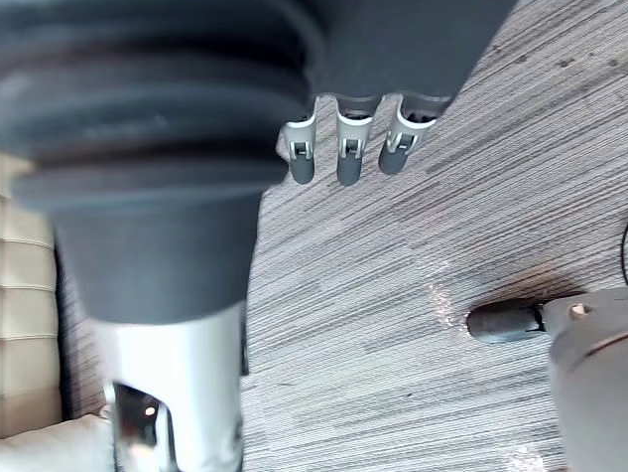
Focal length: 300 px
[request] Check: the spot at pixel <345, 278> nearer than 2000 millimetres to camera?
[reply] yep
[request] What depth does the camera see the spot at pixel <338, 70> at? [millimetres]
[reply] 62
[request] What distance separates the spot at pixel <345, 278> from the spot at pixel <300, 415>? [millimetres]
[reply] 333
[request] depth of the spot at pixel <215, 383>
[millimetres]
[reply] 52
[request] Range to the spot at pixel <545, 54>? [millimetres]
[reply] 535
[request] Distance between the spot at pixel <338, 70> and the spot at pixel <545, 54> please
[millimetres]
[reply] 678
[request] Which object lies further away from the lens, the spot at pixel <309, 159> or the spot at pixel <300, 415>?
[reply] spot at pixel <300, 415>
